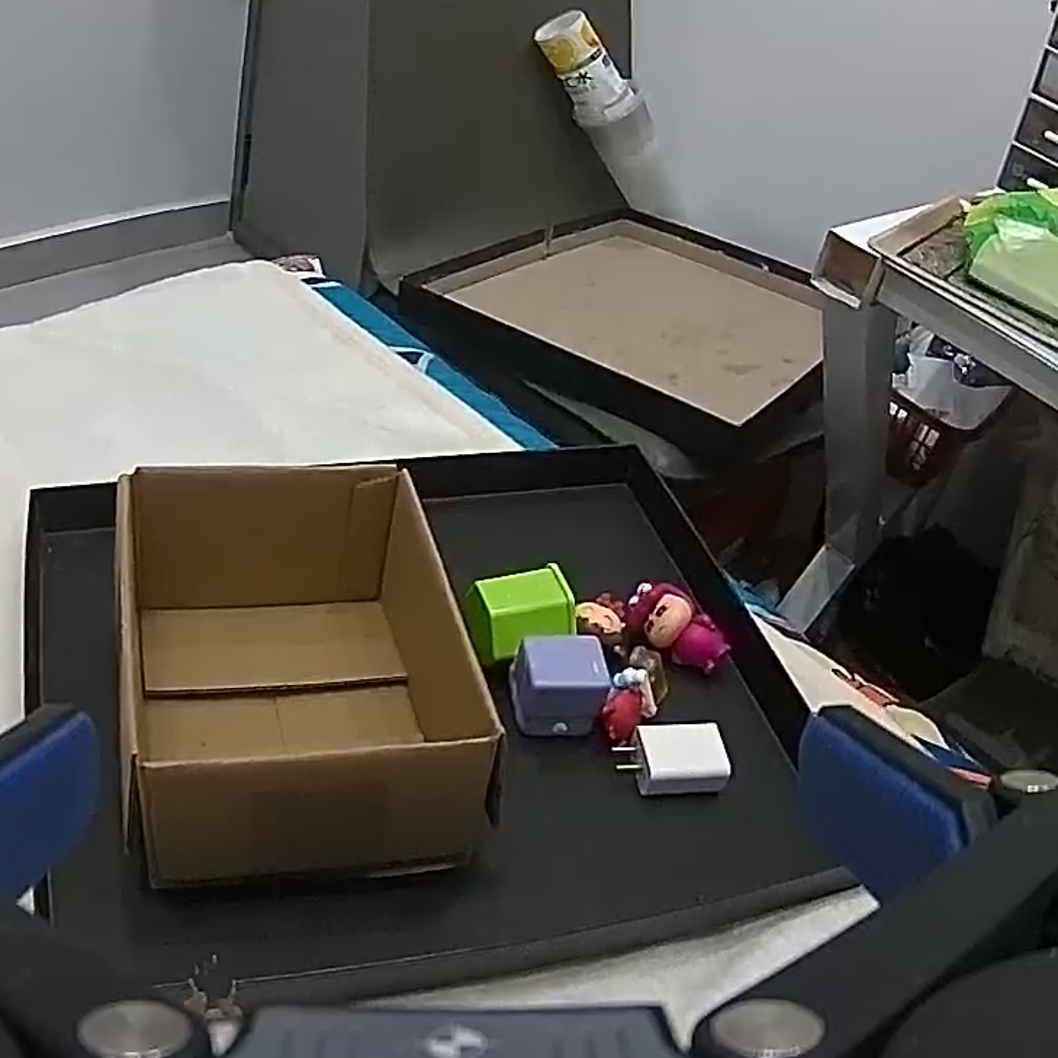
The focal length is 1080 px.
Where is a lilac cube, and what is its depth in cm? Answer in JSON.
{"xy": [559, 684], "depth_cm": 56.3}
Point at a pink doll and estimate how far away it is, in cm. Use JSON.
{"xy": [682, 626], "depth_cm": 63.7}
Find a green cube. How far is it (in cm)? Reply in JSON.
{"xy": [523, 611], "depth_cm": 60.0}
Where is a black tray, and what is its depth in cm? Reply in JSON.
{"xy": [755, 841], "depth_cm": 54.6}
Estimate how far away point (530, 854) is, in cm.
52.2
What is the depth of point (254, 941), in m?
0.455
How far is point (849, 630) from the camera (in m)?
1.048
